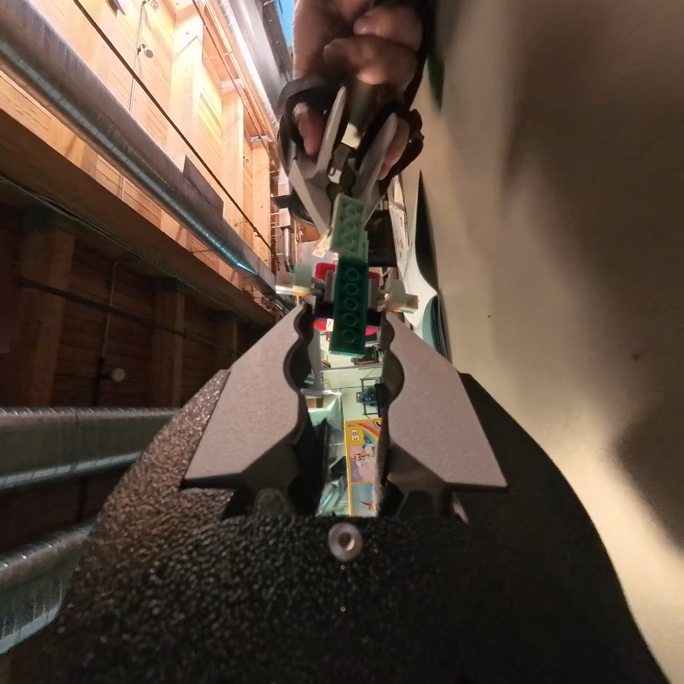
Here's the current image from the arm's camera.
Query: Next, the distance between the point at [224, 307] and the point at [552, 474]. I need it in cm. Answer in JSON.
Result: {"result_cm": 484}
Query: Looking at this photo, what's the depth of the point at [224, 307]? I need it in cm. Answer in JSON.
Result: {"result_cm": 449}
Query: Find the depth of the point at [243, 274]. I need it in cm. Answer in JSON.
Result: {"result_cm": 431}
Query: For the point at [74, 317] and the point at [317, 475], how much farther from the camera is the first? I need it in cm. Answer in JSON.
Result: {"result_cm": 242}
